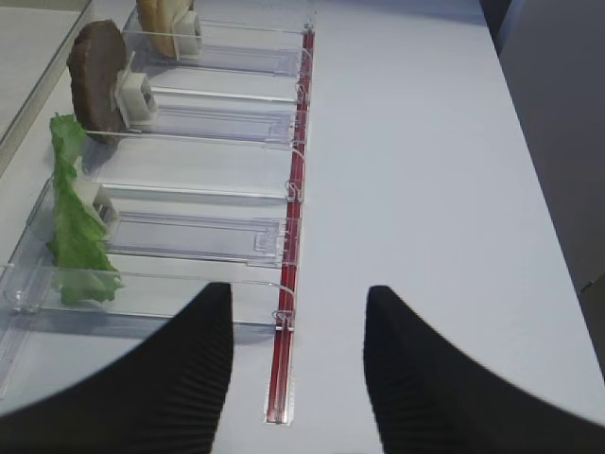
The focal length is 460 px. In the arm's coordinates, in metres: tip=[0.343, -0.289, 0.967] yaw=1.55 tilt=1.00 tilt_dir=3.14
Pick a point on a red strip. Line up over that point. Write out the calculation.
Red strip: at (288, 285)
Where the gripper would land: (310, 434)
Gap right in the image ≈ -0.014 m
Gap up in the image ≈ 0.093 m
Image right, in the arm's axes = (cos(yaw), sin(yaw)) = (cos(1.55), sin(1.55)) = (0.021, 1.000)
Image up, in the arm's axes = (-sin(yaw), cos(yaw)) = (-1.000, 0.021)
Move = gap right × image right + gap up × image up = -0.014 × (0.021, 1.000) + 0.093 × (-1.000, 0.021) = (-0.093, -0.012) m
Goal = tip + move = (0.343, -0.289) + (-0.093, -0.012) = (0.250, -0.301) m
Length of the move = √((-0.093)² + (-0.012)²) = 0.094 m
Lined up to begin with (within 0.02 m)? 0.094 ≥ 0.02, so no
